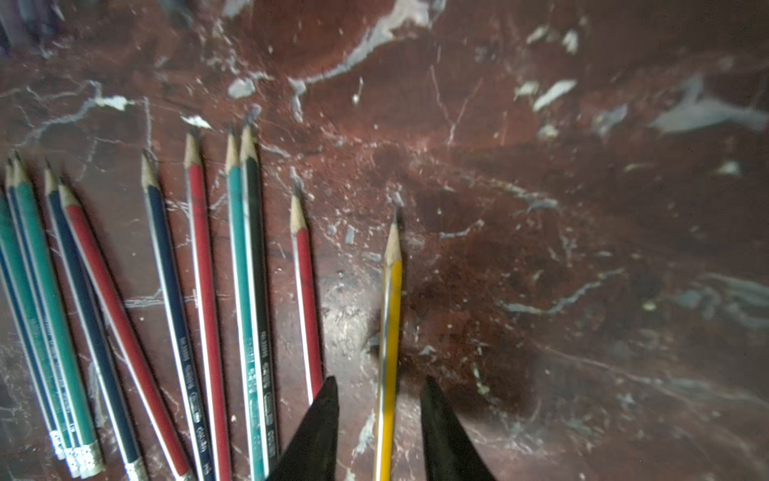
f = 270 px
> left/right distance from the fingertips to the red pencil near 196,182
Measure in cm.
left by 8.3 cm
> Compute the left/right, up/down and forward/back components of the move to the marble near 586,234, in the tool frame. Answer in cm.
right by 6.7 cm, up by 4.9 cm and forward by 1.7 cm
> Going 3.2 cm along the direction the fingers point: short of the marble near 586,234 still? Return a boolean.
false
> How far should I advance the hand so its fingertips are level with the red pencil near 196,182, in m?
0.055 m
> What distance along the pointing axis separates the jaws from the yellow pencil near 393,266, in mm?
27 mm
